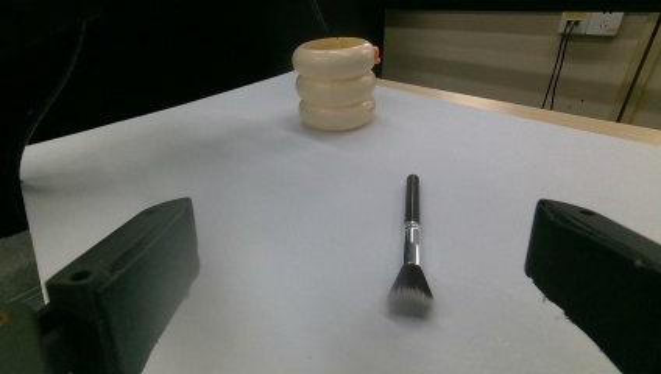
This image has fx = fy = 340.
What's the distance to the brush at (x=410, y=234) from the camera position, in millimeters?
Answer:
The z-distance from the camera to the brush at (x=410, y=234) is 243 millimeters.
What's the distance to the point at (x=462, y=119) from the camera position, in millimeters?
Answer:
The z-distance from the camera to the point at (x=462, y=119) is 435 millimeters.
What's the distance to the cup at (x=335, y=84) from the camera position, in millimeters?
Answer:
The z-distance from the camera to the cup at (x=335, y=84) is 394 millimeters.
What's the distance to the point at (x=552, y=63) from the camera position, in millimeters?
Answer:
The z-distance from the camera to the point at (x=552, y=63) is 1268 millimeters.
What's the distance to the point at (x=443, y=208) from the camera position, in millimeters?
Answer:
The z-distance from the camera to the point at (x=443, y=208) is 282 millimeters.
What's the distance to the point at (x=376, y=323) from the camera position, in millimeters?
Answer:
The z-distance from the camera to the point at (x=376, y=323) is 195 millimeters.
